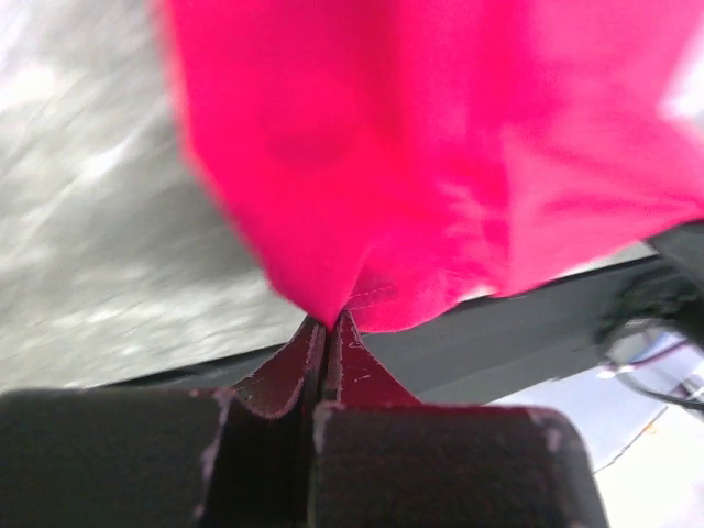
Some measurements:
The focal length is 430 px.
**So how far away from us is the point at 419,79 in this picture?**
5.4 inches

**Range to the point at 52,184?**
4.7 inches

**Depth reading at the cloth @ 440,165?**
6.2 inches

**Report the point-to-point distance between the cloth @ 440,165 and the point at 593,350.**
12.0 inches

**distance from the point at 52,184 to the point at 419,79?**
4.5 inches

**So how far away from us is the point at 460,276 in this picture?**
7.3 inches

